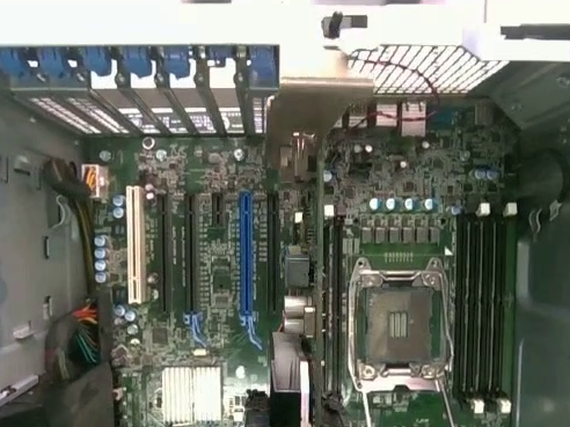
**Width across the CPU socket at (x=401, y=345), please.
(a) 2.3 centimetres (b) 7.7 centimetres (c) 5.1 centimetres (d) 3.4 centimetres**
b

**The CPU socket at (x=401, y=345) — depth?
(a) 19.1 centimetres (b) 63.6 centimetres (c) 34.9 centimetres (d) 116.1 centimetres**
c

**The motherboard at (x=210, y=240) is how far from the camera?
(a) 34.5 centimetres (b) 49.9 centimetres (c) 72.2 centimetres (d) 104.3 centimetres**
a

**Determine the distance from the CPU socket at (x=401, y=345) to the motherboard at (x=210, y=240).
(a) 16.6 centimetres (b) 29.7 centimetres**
a

